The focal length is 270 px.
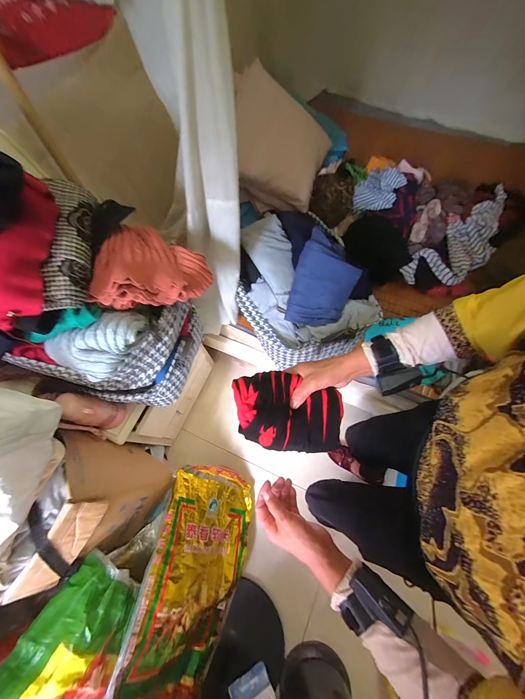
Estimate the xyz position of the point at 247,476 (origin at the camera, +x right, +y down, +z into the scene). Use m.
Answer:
(-0.068, 0.582, 1.231)

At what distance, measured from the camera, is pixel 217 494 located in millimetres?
1071

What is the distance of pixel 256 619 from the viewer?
1007mm

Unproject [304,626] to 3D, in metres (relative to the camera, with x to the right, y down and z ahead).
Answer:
(0.160, 1.046, 1.018)

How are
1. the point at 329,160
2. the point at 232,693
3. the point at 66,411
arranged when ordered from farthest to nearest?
the point at 329,160 → the point at 232,693 → the point at 66,411

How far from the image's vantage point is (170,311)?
1.890ft

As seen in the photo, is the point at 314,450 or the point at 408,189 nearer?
the point at 314,450

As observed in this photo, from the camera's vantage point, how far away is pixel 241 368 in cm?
138.0

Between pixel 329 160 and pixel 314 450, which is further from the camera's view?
pixel 329 160

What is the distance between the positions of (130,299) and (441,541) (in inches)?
21.44

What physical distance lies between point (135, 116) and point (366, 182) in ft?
2.628

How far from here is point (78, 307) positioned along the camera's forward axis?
0.437 meters

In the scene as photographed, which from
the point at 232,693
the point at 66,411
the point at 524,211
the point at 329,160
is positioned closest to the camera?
the point at 66,411

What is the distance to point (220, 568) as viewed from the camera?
959mm

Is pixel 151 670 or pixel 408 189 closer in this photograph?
pixel 151 670

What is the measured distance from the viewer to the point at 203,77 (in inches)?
15.38

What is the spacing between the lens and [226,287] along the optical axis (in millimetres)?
779

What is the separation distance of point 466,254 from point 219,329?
37.88 inches

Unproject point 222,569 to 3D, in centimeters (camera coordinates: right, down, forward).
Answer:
(-14.3, 79.5, 97.3)

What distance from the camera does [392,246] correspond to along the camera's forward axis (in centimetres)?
100.6

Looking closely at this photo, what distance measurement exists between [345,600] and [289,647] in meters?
0.984

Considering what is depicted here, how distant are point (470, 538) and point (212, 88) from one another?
638mm

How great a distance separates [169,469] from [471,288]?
1286mm
